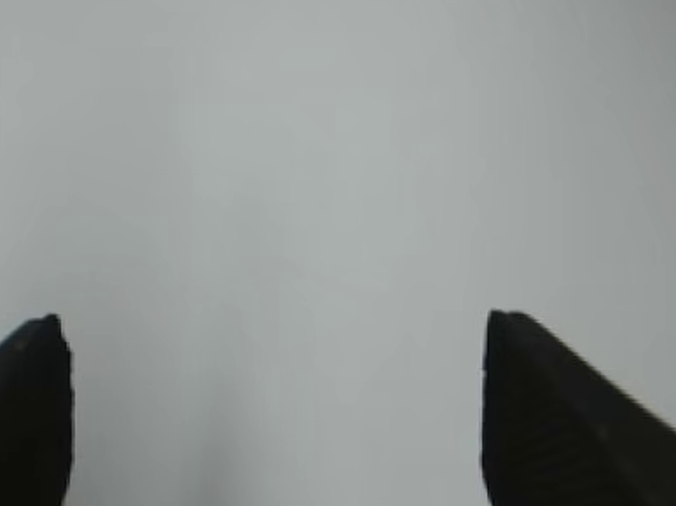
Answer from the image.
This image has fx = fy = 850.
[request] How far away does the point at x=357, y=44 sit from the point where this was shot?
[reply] About 18.4 in.
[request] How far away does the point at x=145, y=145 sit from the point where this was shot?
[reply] About 16.3 in.
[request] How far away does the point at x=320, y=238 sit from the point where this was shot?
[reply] About 15.8 in.
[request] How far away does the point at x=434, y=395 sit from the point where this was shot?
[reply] About 14.6 in.
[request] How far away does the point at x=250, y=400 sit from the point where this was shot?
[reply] About 14.0 in.
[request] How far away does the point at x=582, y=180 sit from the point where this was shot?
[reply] About 17.3 in.
